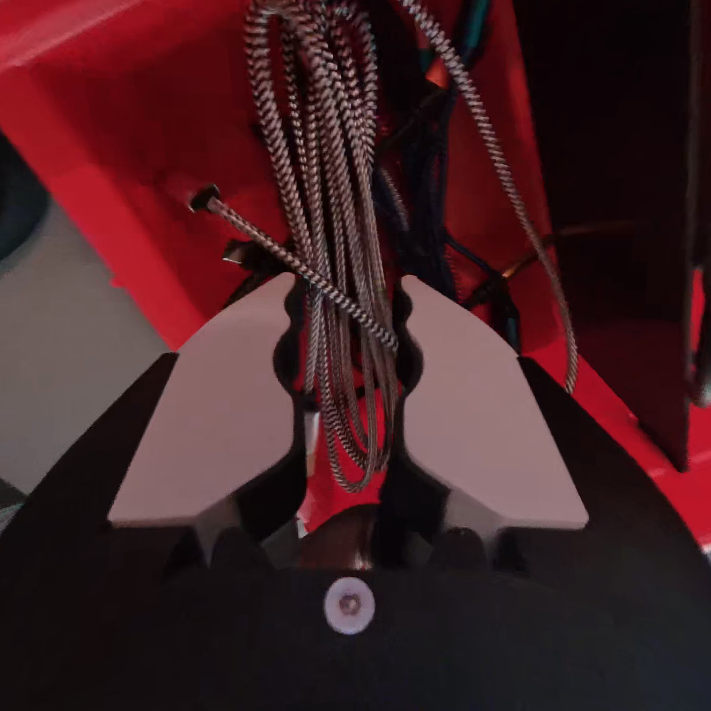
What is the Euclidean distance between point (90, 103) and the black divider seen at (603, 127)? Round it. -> 15 cm
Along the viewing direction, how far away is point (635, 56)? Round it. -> 9 cm
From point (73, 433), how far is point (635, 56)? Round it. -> 27 cm
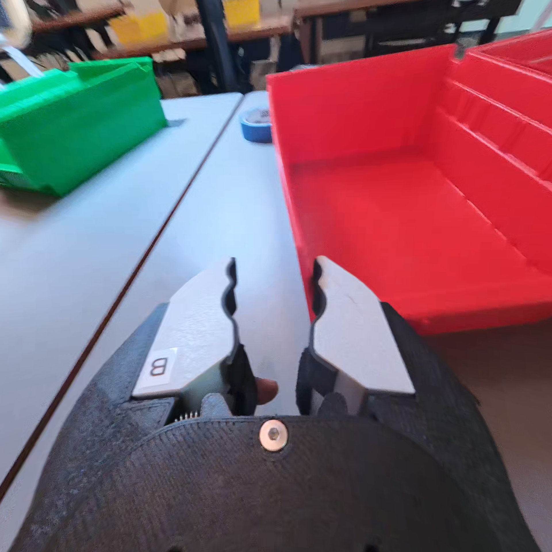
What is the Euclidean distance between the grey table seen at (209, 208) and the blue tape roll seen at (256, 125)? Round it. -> 18 cm
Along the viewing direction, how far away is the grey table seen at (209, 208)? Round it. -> 30 cm
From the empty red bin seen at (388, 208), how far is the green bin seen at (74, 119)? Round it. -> 44 cm
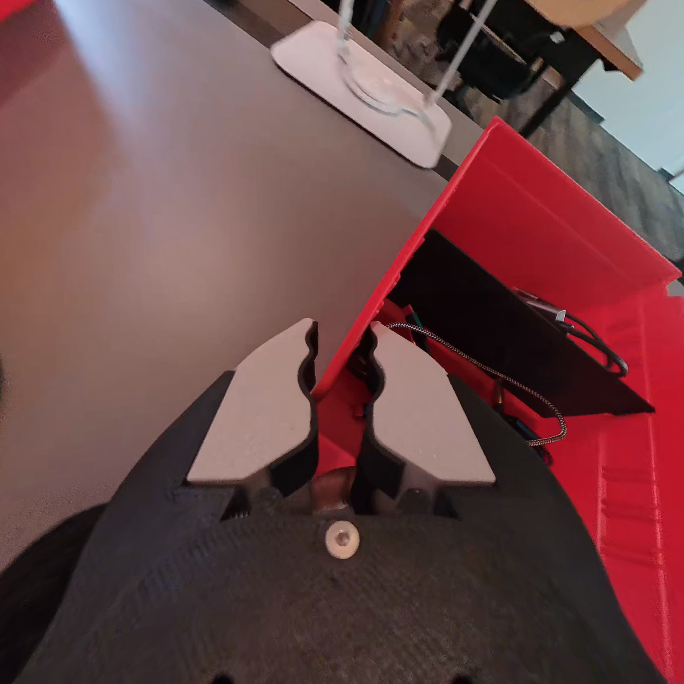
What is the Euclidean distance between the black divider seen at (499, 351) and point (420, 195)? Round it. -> 21 cm
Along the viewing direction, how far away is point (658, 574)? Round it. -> 15 cm
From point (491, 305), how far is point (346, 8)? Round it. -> 41 cm
